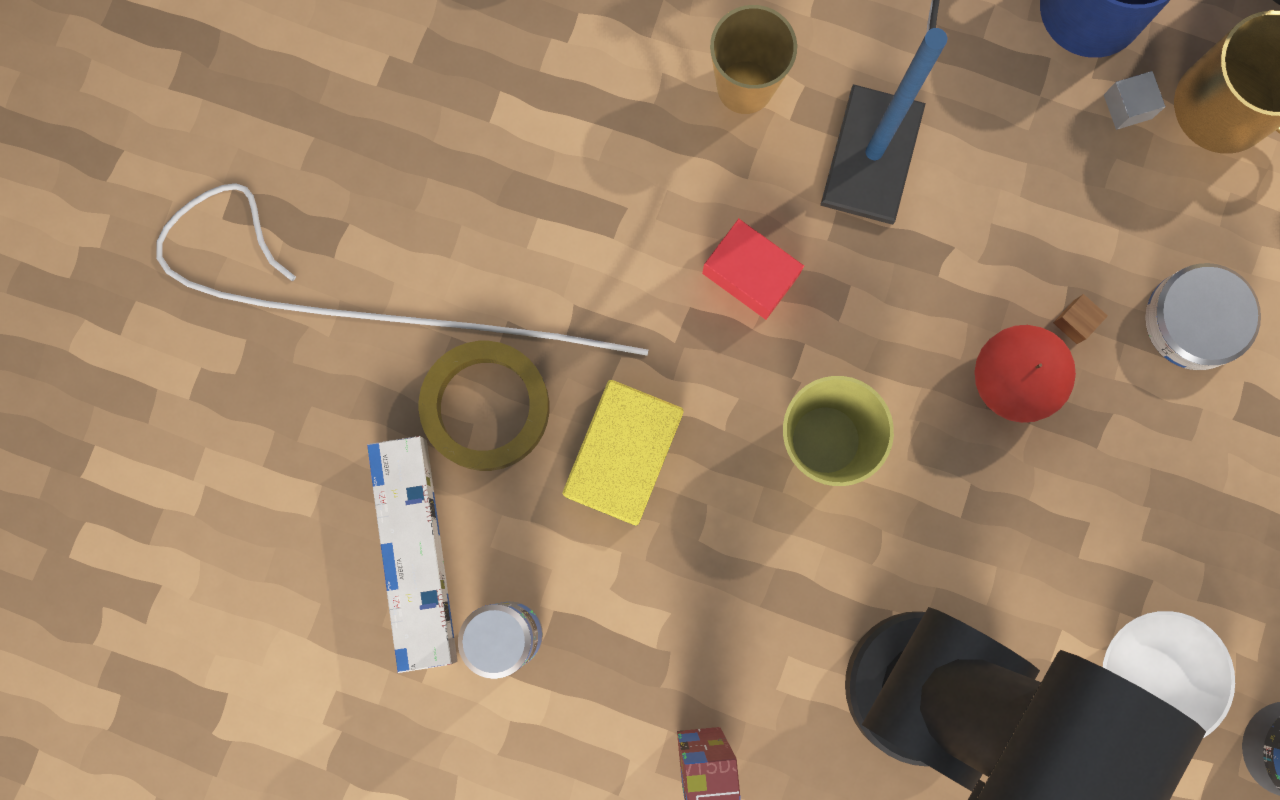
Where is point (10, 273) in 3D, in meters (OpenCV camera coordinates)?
(-0.531, -0.107, 1.197)

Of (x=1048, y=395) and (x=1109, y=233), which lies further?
(x=1109, y=233)

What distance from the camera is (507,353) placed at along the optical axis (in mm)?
1163

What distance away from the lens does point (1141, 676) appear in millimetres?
1150

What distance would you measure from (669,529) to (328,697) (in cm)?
30.9

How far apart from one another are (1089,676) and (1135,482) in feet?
1.371

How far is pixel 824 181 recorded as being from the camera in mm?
1205

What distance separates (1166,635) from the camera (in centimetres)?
115.0

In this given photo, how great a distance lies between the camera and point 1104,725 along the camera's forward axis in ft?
2.564

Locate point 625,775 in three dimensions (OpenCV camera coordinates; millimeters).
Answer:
(-12, 303, 1145)

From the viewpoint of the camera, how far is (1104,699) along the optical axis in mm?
786

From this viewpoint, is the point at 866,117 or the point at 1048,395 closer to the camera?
the point at 1048,395

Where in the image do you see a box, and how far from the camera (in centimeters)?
(412,554), 112.9 centimeters

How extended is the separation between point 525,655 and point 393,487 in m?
0.195

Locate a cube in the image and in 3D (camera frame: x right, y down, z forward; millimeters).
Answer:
[1134, 100], at (411, -249, 1180)

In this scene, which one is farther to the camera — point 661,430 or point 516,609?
point 661,430

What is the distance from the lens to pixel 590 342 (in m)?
1.183

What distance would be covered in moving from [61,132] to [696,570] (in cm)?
65.5

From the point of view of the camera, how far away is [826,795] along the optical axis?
1.143 m
